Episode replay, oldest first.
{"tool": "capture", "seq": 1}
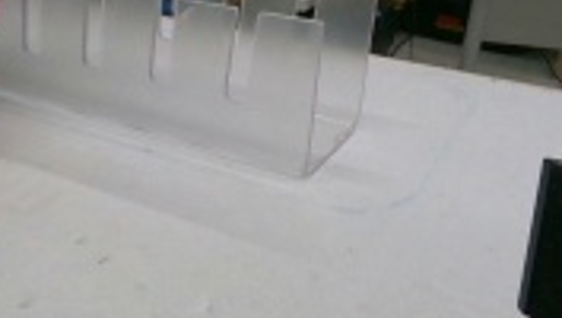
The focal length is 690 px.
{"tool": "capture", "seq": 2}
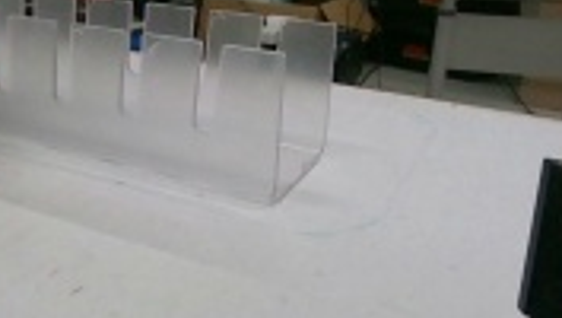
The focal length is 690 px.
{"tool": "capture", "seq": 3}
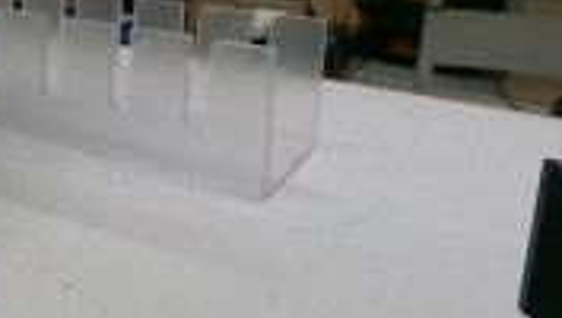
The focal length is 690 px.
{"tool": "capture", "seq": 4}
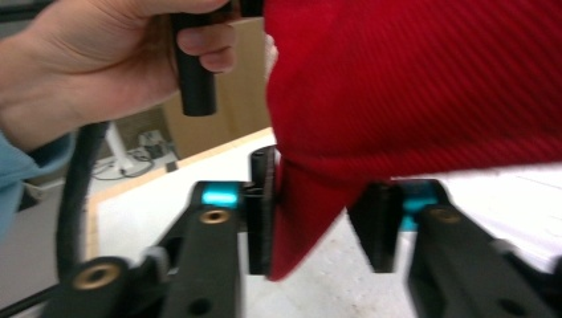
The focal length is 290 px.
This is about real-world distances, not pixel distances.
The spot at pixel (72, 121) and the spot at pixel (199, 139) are 186.9 cm apart.
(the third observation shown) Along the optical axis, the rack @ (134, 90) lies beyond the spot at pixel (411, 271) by 4.5 cm.
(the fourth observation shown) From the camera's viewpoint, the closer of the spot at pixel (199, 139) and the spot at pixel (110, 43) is the spot at pixel (110, 43).
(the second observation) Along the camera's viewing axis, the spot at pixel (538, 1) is 242.9 cm out.
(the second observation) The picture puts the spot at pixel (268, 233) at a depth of 27.6 cm.
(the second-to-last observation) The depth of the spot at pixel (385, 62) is 291.8 cm.
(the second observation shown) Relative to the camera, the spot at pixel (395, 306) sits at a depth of 23.7 cm.
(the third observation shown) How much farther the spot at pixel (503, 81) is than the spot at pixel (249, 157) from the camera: 245.8 cm.
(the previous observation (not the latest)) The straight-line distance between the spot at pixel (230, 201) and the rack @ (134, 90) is 6.5 cm.
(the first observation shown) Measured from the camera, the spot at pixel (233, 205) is 26.9 cm away.
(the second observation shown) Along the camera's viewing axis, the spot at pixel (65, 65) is 31.7 cm out.
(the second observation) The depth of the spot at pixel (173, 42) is 29.0 cm.
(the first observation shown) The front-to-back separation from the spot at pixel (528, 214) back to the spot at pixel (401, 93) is 11.7 cm.
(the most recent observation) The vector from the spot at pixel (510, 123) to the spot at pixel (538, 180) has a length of 35.5 cm.
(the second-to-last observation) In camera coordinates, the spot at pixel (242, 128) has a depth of 29.0 cm.
